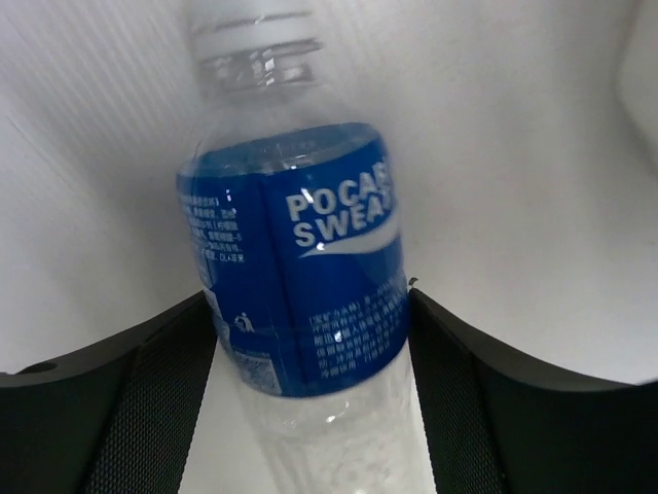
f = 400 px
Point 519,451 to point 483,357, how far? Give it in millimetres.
24
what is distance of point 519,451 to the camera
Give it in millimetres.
63
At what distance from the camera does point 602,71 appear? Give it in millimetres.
144
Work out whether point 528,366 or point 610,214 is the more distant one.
point 610,214
